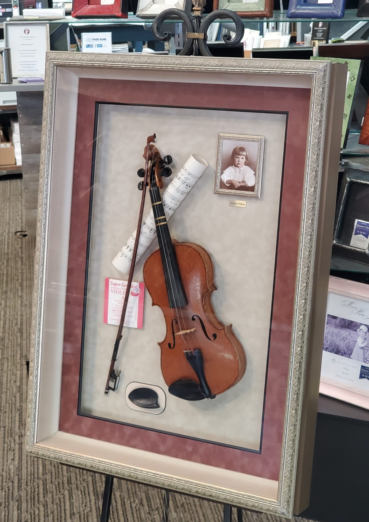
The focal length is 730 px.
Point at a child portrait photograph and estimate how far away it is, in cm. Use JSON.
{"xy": [239, 165], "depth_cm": 158.0}
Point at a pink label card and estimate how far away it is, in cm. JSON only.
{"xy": [118, 300], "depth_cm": 171.1}
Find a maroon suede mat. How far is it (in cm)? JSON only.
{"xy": [282, 275], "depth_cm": 157.6}
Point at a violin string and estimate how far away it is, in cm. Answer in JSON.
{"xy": [177, 316], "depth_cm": 165.9}
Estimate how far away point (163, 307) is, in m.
1.67
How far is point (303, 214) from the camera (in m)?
1.51
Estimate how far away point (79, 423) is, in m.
1.75
